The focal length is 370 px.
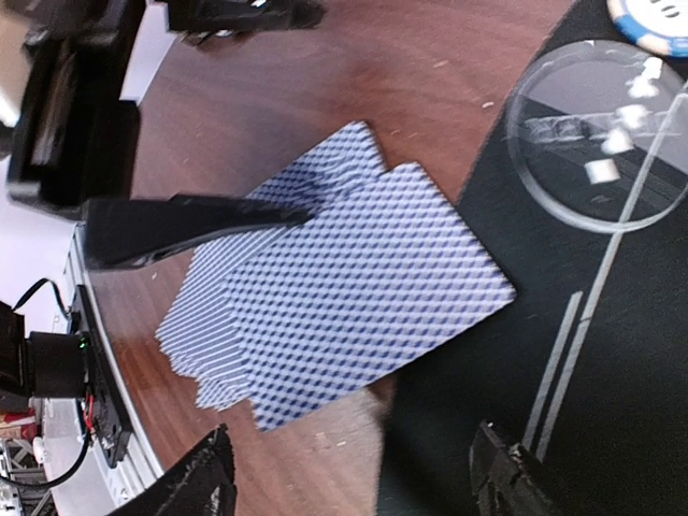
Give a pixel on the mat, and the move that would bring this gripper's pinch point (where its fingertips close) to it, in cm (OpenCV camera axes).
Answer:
(602, 409), offset (6.8, -1.2, -1.5)

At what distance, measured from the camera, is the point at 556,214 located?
0.093m

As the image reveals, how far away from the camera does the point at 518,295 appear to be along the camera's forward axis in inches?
3.86

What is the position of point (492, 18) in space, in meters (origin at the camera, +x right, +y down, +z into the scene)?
(0.057, -0.094, 0.117)

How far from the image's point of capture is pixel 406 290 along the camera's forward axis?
0.113 m

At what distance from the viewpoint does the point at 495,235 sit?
0.105 meters

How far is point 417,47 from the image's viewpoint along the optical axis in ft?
0.444

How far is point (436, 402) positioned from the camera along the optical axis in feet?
0.348

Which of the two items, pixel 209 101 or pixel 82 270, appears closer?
pixel 209 101

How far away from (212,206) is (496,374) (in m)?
0.099

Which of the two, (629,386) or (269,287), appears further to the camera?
(269,287)

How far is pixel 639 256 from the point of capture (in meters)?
0.079

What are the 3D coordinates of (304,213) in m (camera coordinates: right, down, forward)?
(-0.016, -0.015, 0.132)

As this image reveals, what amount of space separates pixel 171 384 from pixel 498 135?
0.217 metres

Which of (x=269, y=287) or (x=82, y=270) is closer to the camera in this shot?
(x=269, y=287)

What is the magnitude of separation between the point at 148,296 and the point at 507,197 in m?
0.232

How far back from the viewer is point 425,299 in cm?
10.9

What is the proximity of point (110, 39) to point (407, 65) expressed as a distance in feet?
0.371

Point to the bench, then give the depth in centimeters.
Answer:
(355, 65), 15.3 centimeters
